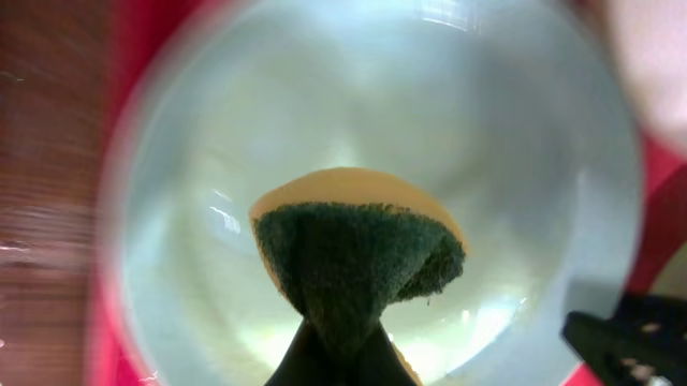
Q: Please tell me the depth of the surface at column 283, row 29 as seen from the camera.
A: 0.118 metres.
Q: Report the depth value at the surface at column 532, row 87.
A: 0.140 metres.
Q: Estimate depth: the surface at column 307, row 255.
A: 0.075 metres.
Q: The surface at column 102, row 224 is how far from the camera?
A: 0.119 metres.
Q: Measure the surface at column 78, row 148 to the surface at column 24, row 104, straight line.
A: 0.019 metres.
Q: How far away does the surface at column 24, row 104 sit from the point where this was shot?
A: 0.108 metres.
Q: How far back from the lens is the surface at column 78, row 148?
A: 0.113 metres.
